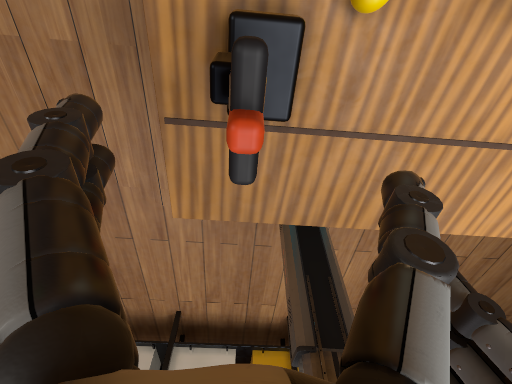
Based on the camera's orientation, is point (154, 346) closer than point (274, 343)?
Yes

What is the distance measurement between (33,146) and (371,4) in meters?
0.40

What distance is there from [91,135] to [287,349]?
2557 millimetres

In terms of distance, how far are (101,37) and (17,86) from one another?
1.639 ft

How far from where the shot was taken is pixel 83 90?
4.158 feet

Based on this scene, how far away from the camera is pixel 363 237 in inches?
73.14

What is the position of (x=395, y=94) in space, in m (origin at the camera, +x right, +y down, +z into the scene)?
(0.227, -0.159, 0.441)

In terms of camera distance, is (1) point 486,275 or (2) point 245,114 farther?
(1) point 486,275

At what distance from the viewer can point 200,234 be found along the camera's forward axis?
1.84 m

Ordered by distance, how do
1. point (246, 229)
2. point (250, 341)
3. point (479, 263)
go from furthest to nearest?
point (250, 341)
point (479, 263)
point (246, 229)

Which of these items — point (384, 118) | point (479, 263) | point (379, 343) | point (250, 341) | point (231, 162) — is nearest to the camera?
point (379, 343)

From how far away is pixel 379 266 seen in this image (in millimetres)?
95

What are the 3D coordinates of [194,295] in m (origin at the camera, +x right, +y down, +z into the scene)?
(-0.517, 0.870, 2.277)

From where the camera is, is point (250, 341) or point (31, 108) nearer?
point (31, 108)

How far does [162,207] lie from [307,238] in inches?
37.97

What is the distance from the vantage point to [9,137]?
4.629ft

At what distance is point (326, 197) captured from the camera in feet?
1.87

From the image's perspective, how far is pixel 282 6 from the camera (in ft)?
1.22

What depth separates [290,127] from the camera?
18.62 inches

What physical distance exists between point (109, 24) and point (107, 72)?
197 millimetres

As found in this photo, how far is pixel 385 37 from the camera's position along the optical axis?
0.39m

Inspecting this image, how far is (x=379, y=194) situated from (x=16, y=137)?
1751 mm

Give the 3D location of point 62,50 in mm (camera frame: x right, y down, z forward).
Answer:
(-834, -610, 1167)
